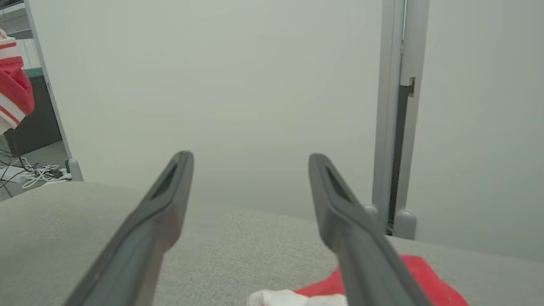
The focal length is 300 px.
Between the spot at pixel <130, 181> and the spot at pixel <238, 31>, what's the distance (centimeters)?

~57.9 centimeters.

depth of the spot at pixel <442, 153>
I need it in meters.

~0.522 meters.

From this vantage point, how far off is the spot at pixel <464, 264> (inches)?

~11.6 inches.

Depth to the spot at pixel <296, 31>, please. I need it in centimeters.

~54.2 centimeters.

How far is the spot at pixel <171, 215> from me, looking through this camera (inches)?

~3.1 inches.

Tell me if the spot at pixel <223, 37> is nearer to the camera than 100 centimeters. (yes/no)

Yes.

